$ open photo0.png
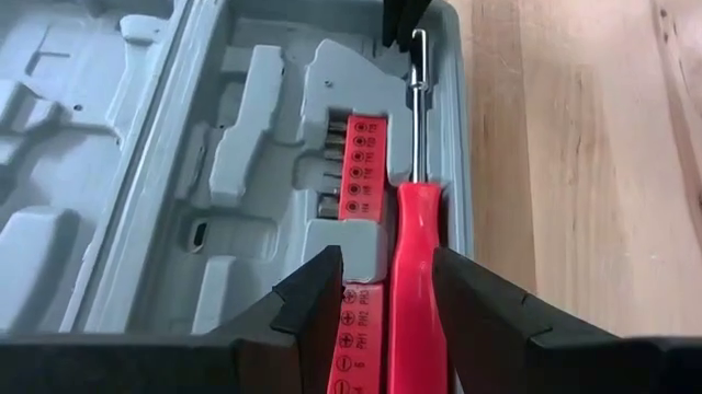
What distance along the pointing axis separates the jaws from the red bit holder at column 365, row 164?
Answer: Around 1.6 inches
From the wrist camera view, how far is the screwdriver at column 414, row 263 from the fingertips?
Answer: Around 0.7 inches
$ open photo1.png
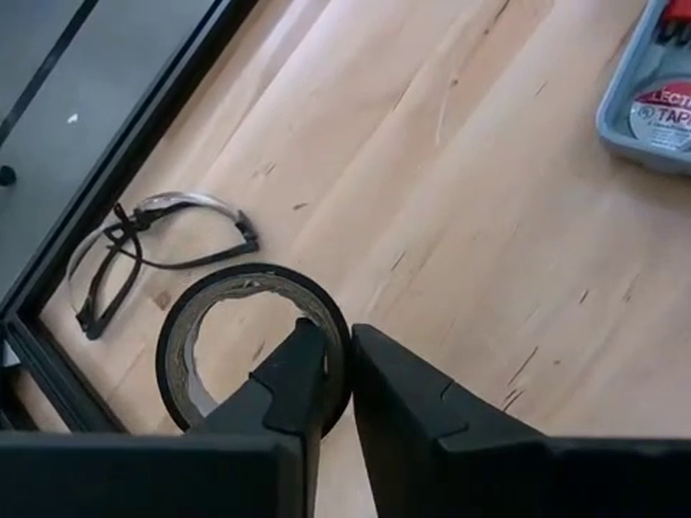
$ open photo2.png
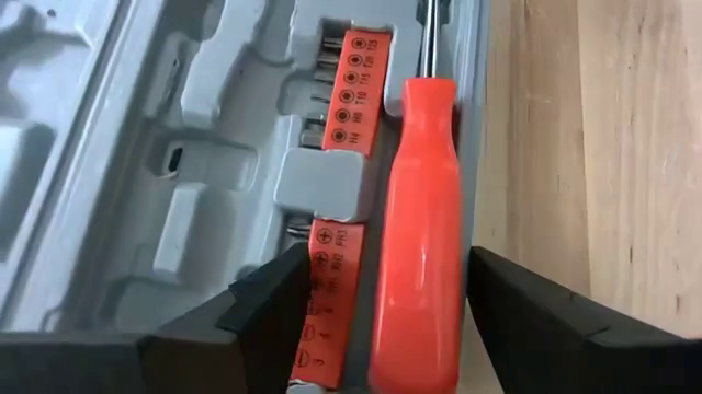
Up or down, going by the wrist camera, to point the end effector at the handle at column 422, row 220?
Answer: Up
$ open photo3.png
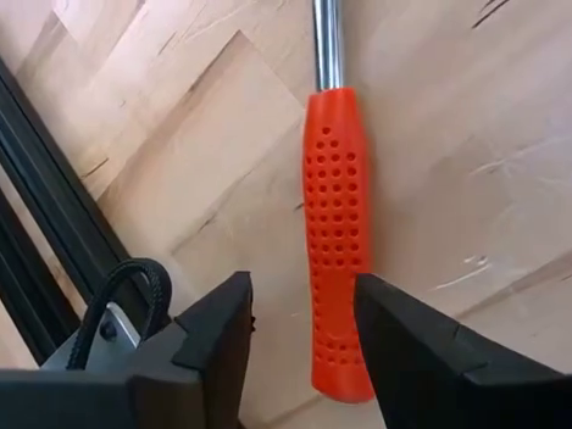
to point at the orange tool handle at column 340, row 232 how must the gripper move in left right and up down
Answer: 0.6 inches to the right / 0.3 inches up
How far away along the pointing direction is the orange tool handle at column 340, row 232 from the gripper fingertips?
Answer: Around 1.0 inches
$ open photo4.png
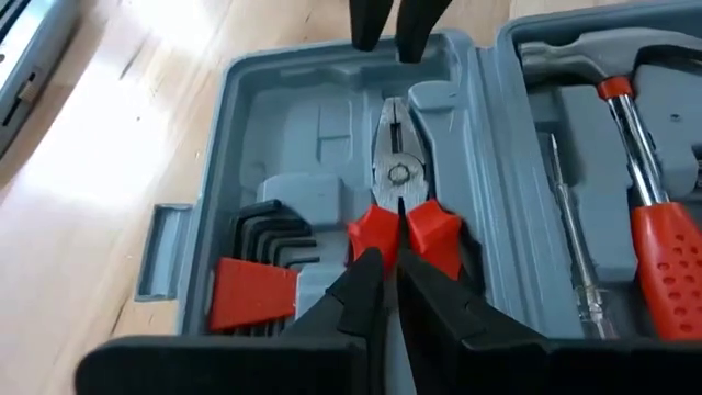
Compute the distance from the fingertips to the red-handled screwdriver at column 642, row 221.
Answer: Around 3.8 inches
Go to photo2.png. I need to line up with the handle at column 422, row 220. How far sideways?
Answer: 0.3 inches to the right
